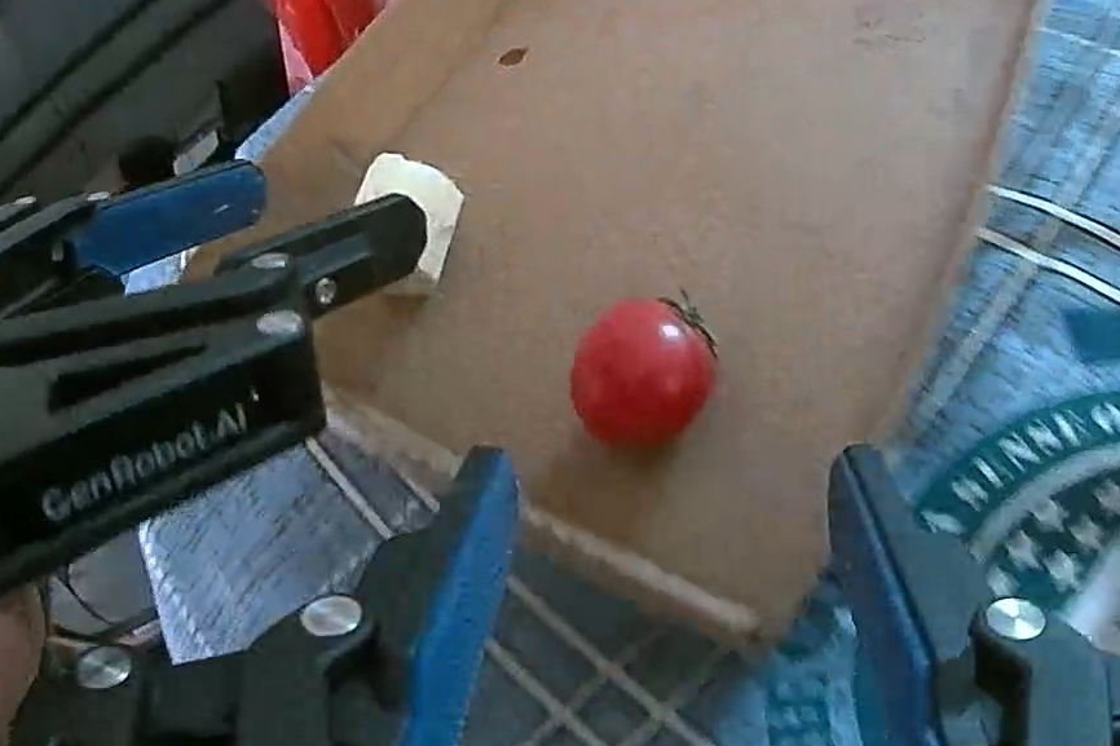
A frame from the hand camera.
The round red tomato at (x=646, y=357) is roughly 32 mm across.
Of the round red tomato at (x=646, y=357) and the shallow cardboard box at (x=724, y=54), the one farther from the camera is the shallow cardboard box.
